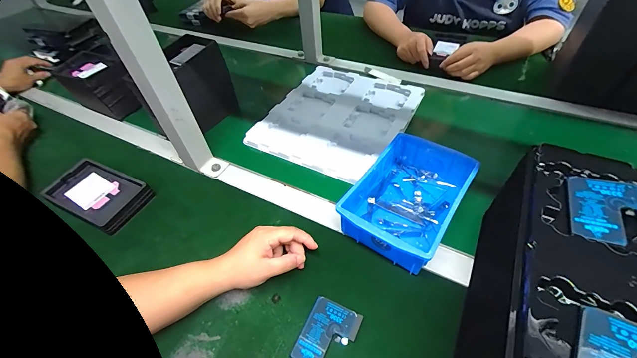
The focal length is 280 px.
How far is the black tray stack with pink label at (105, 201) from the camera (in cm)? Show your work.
Edge pixels: (41, 192), (154, 194)
True span ≈ 19.3 cm
Span in pixels = √((154 - 41)² + (194 - 192)²) = 113 px
Distance from the camera = focal length × true span / span in pixels = 280 × 19.3 / 113 = 47.8 cm
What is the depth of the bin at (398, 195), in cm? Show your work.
Edge pixels: (439, 144), (376, 252)
True span ≈ 18.5 cm
Span in pixels = √((439 - 376)² + (252 - 144)²) = 125 px
Distance from the camera = focal length × true span / span in pixels = 280 × 18.5 / 125 = 41.4 cm
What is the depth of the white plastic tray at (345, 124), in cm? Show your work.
Edge pixels: (243, 142), (424, 89)
True span ≈ 40.1 cm
Span in pixels = √((424 - 243)² + (142 - 89)²) = 189 px
Distance from the camera = focal length × true span / span in pixels = 280 × 40.1 / 189 = 59.4 cm
